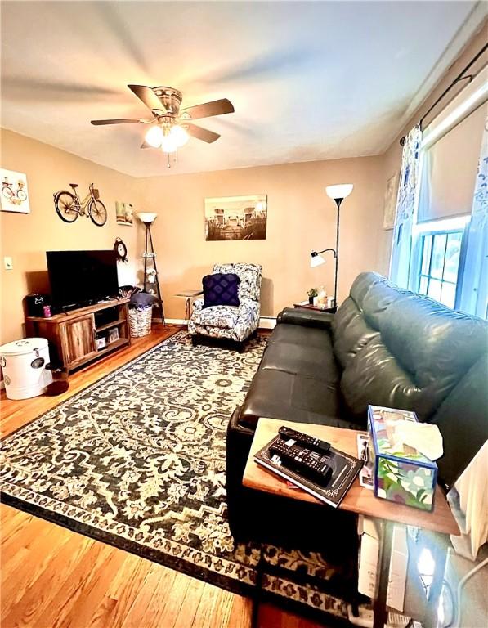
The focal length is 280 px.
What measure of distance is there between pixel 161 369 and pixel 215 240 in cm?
225

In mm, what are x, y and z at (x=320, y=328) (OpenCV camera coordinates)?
(752, 141, 2814)

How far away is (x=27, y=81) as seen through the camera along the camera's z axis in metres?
1.92

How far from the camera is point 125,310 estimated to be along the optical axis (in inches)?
152

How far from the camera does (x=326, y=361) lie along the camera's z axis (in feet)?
6.81

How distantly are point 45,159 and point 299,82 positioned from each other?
2.74 metres

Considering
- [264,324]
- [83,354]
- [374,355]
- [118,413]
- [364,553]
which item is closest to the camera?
[364,553]

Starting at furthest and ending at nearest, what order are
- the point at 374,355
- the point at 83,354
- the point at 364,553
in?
the point at 83,354, the point at 374,355, the point at 364,553

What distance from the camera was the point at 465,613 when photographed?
76cm

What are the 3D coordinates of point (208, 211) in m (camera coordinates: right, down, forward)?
(-0.54, -1.57, 4.36)

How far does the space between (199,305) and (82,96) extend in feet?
7.65

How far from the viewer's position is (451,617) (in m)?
0.79

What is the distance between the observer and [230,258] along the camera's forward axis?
445cm

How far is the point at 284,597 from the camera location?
1087mm

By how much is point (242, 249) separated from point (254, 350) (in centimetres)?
163

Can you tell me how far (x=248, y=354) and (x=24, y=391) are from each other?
7.29ft

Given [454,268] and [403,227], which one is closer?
[454,268]

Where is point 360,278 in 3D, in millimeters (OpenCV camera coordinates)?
(1075, -329, 2635)

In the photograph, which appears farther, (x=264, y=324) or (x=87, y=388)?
(x=264, y=324)

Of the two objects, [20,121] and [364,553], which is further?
[20,121]

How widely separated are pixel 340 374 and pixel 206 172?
12.1ft

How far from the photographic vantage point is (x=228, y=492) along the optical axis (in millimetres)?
1185

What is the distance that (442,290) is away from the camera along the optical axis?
6.76ft
